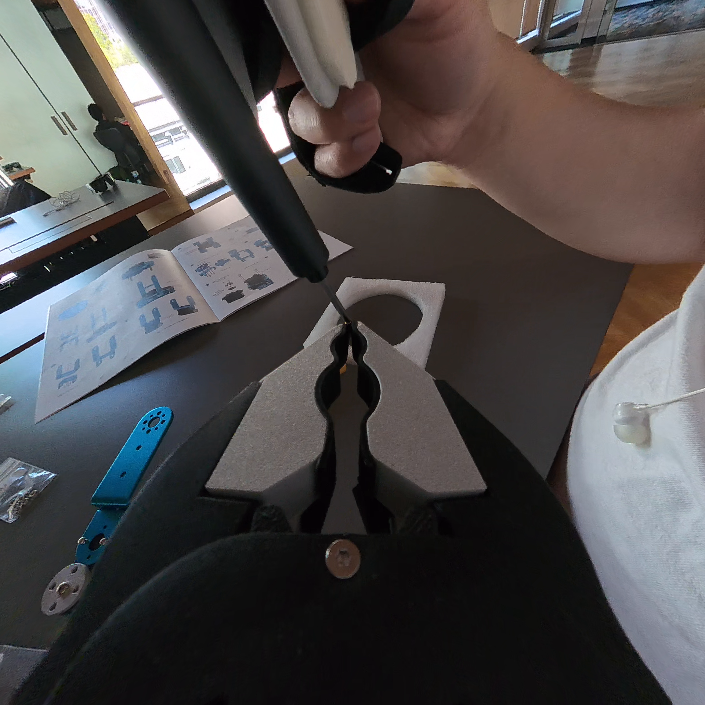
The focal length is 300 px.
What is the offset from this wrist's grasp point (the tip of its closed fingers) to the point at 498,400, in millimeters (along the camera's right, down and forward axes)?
(112, 51, 74)

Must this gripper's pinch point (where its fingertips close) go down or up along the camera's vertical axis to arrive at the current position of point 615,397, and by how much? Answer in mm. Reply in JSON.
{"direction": "down", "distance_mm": 43}

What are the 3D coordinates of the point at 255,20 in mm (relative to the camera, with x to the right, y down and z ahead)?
(-34, -115, 103)

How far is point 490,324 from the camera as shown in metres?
0.281

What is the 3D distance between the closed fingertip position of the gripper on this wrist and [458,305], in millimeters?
192

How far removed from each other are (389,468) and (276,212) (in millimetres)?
79

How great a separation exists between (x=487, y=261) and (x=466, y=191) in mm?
209

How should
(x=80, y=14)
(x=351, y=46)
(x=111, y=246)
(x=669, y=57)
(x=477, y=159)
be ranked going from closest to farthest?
(x=351, y=46) < (x=477, y=159) < (x=111, y=246) < (x=80, y=14) < (x=669, y=57)

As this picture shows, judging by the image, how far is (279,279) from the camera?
1.322 ft

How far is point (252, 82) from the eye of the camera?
0.370ft

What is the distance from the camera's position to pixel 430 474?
0.068 metres

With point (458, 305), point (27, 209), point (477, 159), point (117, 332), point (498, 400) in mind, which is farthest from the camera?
point (27, 209)

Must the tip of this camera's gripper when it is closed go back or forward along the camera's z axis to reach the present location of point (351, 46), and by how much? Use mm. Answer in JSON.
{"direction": "back", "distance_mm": 65}

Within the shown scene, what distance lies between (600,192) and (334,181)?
162mm

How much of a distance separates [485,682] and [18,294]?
1527 mm

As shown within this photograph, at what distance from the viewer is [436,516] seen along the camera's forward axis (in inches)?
2.37

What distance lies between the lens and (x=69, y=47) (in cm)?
332.0

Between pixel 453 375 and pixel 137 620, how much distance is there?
0.238 metres

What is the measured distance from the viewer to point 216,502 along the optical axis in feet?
0.205

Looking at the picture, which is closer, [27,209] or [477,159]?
[477,159]

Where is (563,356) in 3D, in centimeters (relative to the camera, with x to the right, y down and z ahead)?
(17.3, 0.3, 24.2)

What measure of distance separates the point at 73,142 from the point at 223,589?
525.1cm

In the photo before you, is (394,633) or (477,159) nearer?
(394,633)

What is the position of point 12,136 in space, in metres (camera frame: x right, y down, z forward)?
(-3.531, -2.249, 3.073)

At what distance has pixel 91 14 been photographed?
2286 millimetres

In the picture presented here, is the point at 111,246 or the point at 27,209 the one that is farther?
the point at 27,209

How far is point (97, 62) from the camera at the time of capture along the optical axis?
2215 mm
